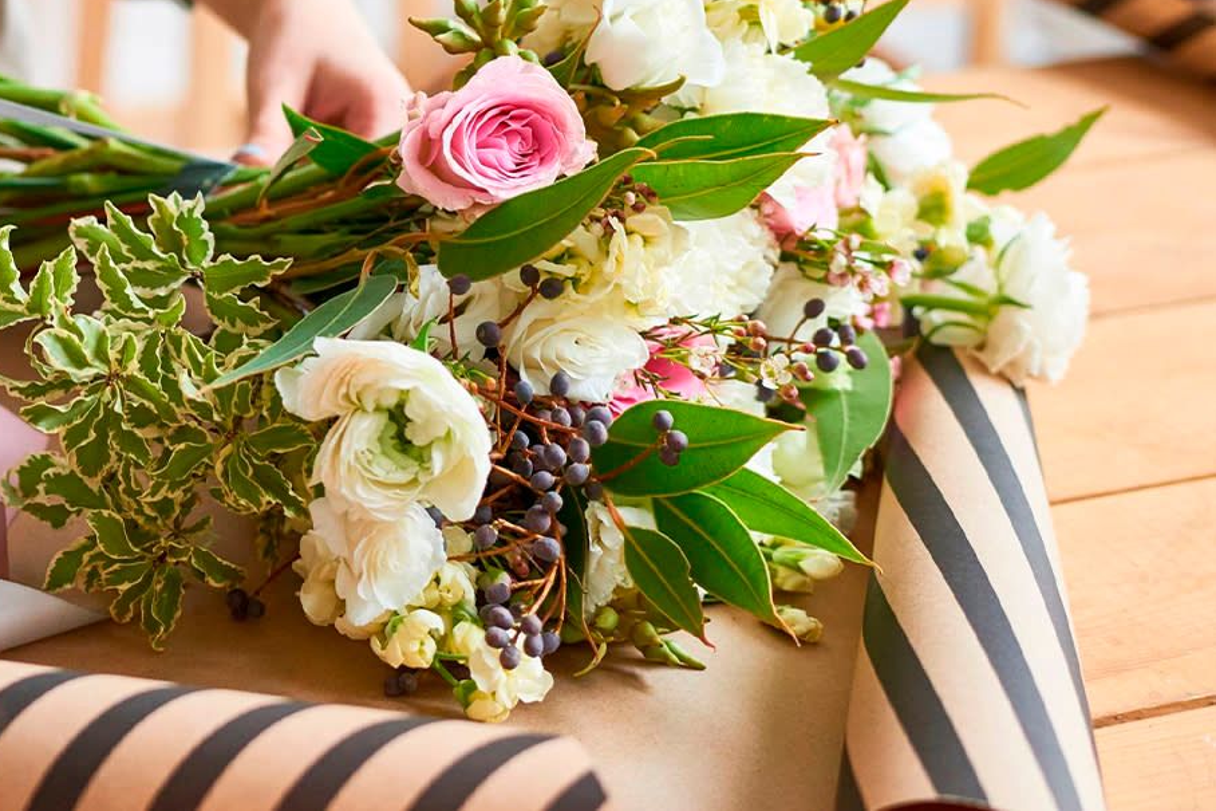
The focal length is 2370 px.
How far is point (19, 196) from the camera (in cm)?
103.3
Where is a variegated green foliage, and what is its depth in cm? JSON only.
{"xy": [143, 405], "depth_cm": 76.8}
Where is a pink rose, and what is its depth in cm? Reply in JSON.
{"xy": [493, 138], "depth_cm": 74.4}
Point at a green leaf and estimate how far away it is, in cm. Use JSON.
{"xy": [533, 221], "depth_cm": 74.5}
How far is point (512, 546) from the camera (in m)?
0.749
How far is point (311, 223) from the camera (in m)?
0.852
